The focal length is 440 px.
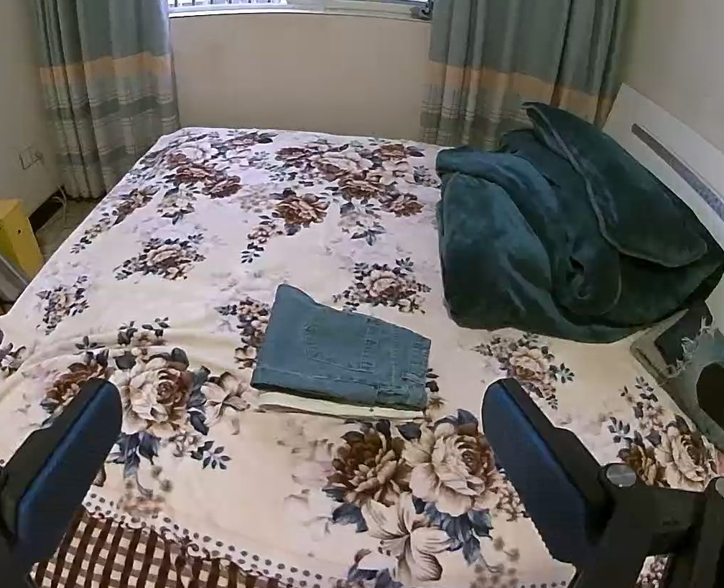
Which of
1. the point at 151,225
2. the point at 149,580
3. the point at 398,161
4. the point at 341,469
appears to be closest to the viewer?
the point at 149,580

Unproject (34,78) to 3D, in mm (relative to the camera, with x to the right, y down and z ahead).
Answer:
(-1888, -1239, 1814)

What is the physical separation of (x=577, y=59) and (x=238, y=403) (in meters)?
2.015

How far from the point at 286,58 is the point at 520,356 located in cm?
176.1

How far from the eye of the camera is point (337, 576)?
2.060 ft

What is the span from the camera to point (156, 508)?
2.152 ft

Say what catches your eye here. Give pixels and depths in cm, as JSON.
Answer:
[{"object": "folded white garment", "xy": [340, 406], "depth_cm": 85.7}, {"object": "floral bed", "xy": [225, 211], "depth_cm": 137.6}]

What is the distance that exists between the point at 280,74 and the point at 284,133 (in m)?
0.387

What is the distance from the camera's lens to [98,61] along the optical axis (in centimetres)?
179.9

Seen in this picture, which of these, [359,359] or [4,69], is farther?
[4,69]

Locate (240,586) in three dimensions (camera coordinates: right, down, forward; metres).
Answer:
(-0.175, 0.485, 0.585)

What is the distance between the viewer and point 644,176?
1180 millimetres

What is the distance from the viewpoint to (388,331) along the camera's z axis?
3.231 feet

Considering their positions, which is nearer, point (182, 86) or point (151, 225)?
point (151, 225)

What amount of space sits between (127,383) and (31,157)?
2.053m

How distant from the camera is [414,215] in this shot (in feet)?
4.802

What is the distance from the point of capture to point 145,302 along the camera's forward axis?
1029 mm

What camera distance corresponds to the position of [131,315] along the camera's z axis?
3.241ft
